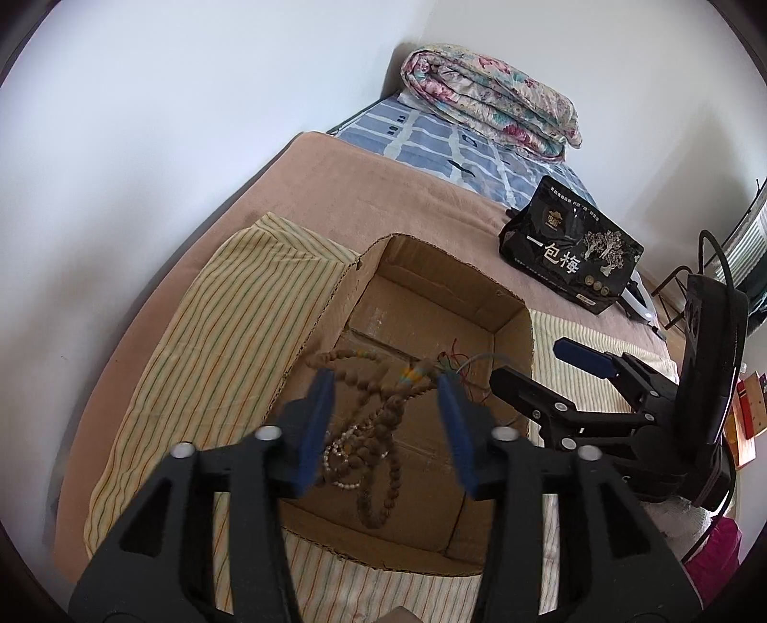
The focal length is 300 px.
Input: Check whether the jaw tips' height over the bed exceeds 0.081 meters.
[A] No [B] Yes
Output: B
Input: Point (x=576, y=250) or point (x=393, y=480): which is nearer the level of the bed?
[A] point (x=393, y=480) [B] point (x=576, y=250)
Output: A
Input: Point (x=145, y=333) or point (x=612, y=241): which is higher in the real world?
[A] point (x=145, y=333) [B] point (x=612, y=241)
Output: B
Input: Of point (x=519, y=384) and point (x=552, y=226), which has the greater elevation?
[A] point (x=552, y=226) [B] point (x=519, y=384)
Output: B
